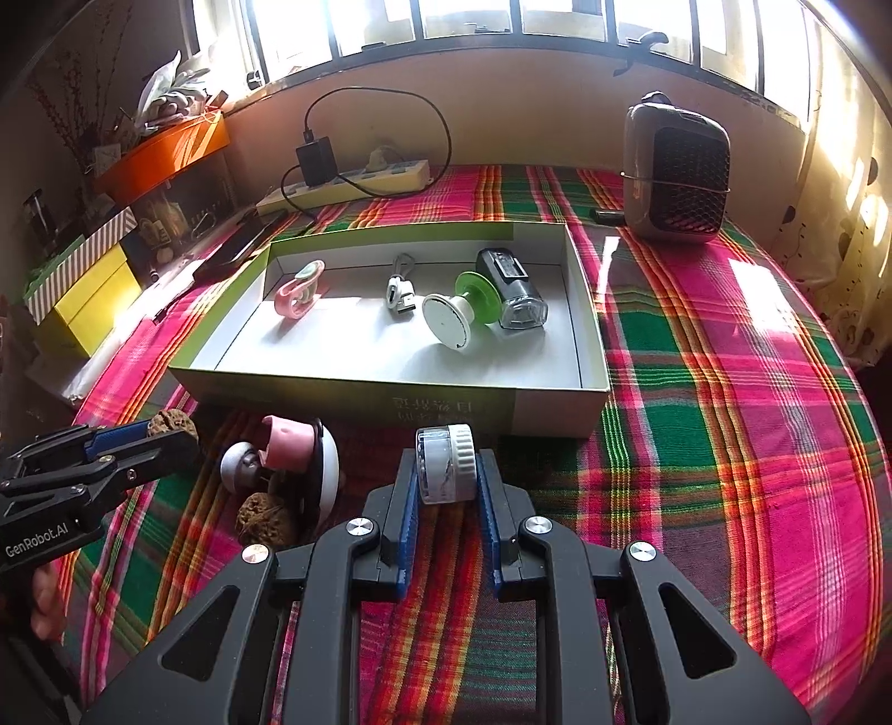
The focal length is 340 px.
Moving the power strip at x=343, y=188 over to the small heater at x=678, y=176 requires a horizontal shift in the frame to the right.
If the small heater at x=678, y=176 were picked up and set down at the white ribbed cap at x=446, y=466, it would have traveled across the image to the left.
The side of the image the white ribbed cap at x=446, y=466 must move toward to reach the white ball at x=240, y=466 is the left.
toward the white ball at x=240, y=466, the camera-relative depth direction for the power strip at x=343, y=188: closer
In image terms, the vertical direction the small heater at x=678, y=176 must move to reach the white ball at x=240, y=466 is down.
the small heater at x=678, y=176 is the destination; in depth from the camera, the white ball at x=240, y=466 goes farther
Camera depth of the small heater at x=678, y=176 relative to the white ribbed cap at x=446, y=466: farther.
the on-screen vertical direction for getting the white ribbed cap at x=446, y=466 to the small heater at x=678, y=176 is up
